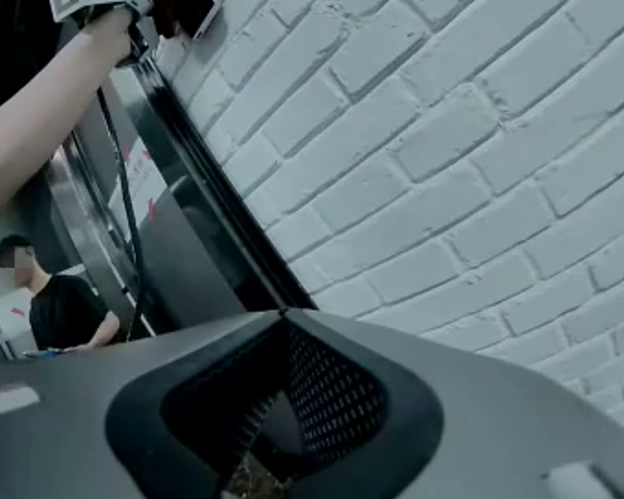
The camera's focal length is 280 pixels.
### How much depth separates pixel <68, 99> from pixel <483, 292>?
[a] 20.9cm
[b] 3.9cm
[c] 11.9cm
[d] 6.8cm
c

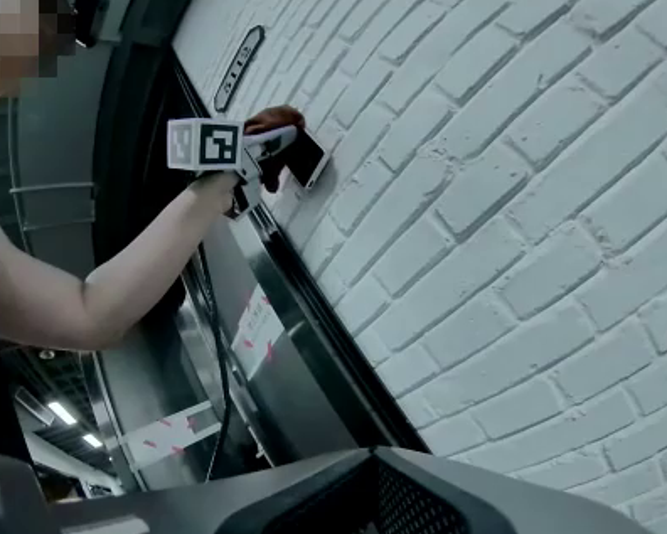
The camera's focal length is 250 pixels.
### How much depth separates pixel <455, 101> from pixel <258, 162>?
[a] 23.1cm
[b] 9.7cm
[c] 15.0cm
c

